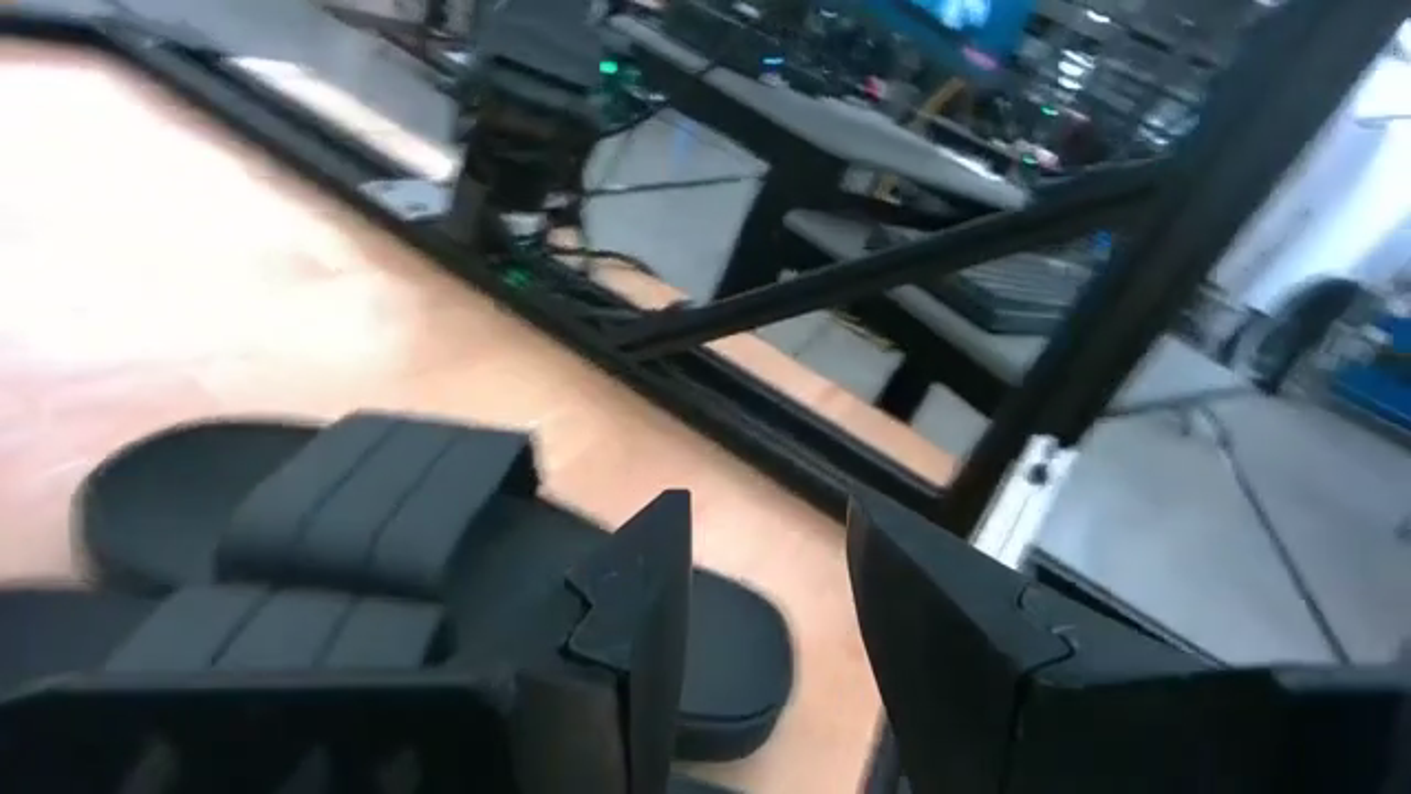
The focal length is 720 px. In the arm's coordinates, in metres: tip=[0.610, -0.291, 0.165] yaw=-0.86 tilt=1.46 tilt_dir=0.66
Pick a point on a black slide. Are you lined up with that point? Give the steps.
Black slide: at (380, 506)
Going straight down, the gripper lands: below the image
Offset right in the image ≈ -0.076 m
Offset up in the image ≈ 0.087 m
Image right, in the arm's axes = (cos(yaw), sin(yaw)) = (cos(-0.86), sin(-0.86)) = (0.652, -0.758)
Image up, in the arm's axes = (-sin(yaw), cos(yaw)) = (0.758, 0.652)
Move = offset right × image right + offset up × image up = -0.076 × (0.652, -0.758) + 0.087 × (0.758, 0.652) = (0.016, 0.114) m
Target = tip + move = (0.610, -0.291) + (0.016, 0.114) = (0.626, -0.177) m
Distance to move = √(0.016² + 0.114²) = 0.115 m
Lined up (within 0.02 m)? 0.115 ≥ 0.02, so no
